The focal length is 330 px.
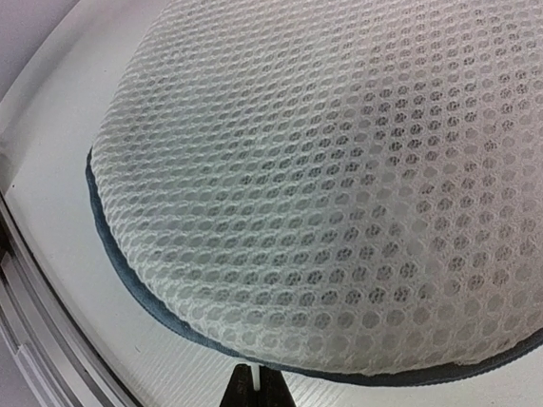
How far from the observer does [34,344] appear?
0.742ft

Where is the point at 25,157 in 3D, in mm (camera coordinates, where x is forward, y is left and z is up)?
(313, 295, 58)

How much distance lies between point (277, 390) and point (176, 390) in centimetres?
16.5

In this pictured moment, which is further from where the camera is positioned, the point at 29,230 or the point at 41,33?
the point at 41,33

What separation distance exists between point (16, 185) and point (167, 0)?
0.283 metres

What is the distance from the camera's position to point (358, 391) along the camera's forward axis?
0.563 feet

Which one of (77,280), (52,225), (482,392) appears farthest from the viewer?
(52,225)

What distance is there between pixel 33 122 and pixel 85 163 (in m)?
0.147

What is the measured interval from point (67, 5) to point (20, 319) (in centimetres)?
47.7

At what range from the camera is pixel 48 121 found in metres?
0.318

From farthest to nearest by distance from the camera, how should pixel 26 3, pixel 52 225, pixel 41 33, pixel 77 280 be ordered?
pixel 41 33, pixel 26 3, pixel 52 225, pixel 77 280

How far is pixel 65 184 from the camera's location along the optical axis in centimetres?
27.8

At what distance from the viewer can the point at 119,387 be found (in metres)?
0.205

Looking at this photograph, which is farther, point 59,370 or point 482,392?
point 59,370

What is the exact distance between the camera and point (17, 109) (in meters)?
0.353

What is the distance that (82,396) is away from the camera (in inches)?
7.94

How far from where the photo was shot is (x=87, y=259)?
0.247 metres

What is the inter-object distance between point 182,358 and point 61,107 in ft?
1.011

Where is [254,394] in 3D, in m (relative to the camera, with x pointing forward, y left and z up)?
(0.076, 0.004, -0.050)

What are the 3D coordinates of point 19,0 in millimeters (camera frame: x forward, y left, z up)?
(322, 373, 312)

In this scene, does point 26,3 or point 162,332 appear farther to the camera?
point 26,3

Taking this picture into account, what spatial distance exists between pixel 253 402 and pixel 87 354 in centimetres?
21.3

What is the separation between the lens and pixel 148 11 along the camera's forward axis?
0.323 metres
